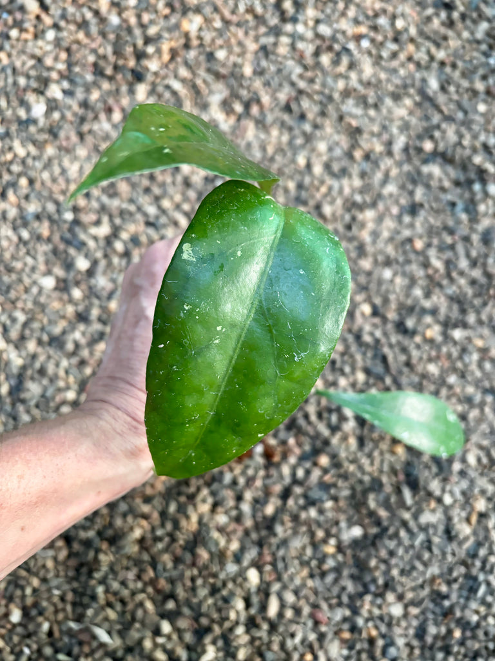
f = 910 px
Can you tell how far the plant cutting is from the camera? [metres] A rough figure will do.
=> 0.45
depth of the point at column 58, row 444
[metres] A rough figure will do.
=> 0.56
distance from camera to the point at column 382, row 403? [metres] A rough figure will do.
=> 0.66
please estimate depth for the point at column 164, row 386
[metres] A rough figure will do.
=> 0.45
